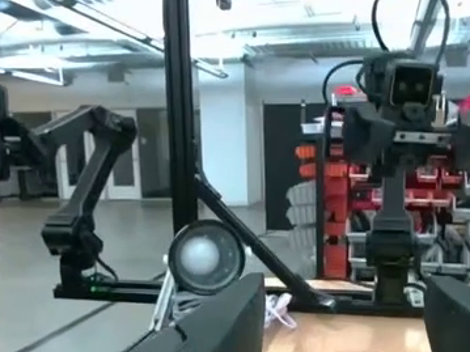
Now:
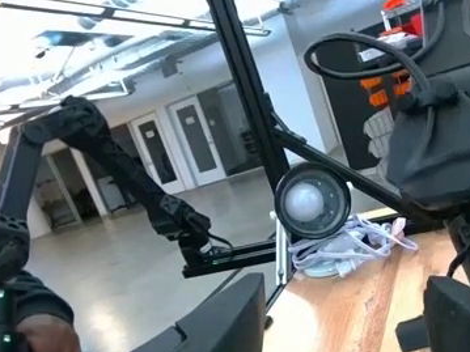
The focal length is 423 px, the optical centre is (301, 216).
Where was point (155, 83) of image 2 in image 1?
[96, 83]
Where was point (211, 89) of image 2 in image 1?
[153, 109]
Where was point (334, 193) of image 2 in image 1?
[232, 253]
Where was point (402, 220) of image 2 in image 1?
[288, 296]
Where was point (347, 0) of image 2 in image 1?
[306, 73]
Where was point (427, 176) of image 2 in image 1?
moved
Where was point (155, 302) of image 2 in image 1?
[15, 310]
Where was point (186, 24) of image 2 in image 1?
[147, 41]
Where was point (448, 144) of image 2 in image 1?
moved
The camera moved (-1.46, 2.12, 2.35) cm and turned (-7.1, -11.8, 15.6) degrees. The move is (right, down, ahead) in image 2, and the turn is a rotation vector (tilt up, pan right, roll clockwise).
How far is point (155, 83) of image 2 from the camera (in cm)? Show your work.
Same point in image 1: (96, 83)
Lens distortion: small
Without the rotation = (96, 83) rotated by (7.1, 11.8, -15.6) degrees = (156, 84)
Shift in x = 156 - 155 = 1 px, too small to triangulate
Estimated depth ~ 542.6 cm
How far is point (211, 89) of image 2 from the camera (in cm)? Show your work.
Same point in image 1: (153, 109)
Lens distortion: small
Without the rotation = (153, 109) rotated by (7.1, 11.8, -15.6) degrees = (212, 91)
Shift in y = 91 - 89 = 2 px, too small to triangulate
Estimated depth ~ 533.2 cm
